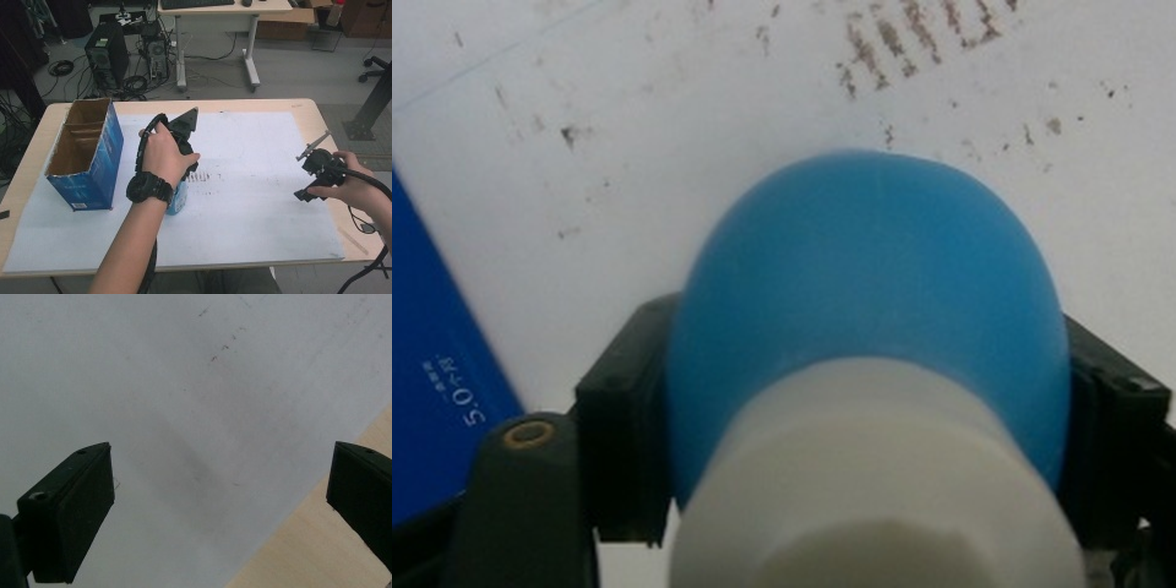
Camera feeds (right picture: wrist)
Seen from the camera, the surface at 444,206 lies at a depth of 23.5 centimetres.
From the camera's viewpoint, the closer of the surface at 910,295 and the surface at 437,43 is the surface at 910,295.
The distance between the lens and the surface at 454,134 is 22.7 centimetres.
